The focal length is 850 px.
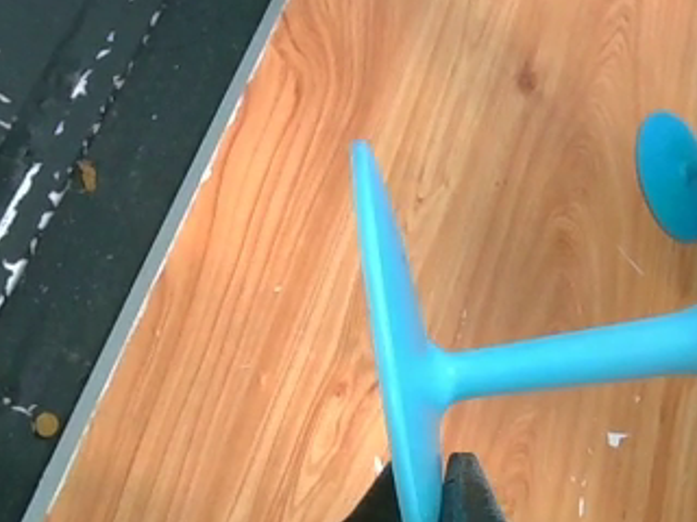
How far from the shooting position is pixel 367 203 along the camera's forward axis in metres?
0.108

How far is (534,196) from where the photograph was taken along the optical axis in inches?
15.18

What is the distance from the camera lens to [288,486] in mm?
277

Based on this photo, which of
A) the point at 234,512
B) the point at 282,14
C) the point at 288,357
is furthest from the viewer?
the point at 282,14

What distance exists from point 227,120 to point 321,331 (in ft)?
0.253

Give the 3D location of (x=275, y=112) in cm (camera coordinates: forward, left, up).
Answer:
(31.0, 2.4, 5.1)

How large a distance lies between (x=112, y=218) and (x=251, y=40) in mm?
86

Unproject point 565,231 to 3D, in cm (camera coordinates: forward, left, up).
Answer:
(39.3, -10.2, 1.4)

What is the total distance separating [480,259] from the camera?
0.354m

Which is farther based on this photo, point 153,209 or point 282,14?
point 282,14

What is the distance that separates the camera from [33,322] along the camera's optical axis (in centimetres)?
25.5

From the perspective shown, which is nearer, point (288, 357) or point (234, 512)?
point (234, 512)

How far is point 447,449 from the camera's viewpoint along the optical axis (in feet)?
1.051

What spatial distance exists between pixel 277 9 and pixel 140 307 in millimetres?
124

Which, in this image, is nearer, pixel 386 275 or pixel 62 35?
pixel 386 275

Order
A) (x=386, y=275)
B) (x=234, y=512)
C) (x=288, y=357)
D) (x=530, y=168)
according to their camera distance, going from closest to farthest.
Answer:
1. (x=386, y=275)
2. (x=234, y=512)
3. (x=288, y=357)
4. (x=530, y=168)

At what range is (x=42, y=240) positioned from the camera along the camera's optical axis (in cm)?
26.7

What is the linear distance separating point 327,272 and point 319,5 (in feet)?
0.339

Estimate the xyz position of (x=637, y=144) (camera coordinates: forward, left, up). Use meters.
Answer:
(0.445, -0.154, 0.063)

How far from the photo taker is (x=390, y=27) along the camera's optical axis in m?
0.354

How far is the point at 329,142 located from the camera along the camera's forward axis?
0.321 m

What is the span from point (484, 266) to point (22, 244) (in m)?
0.181

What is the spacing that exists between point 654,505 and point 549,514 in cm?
7.8
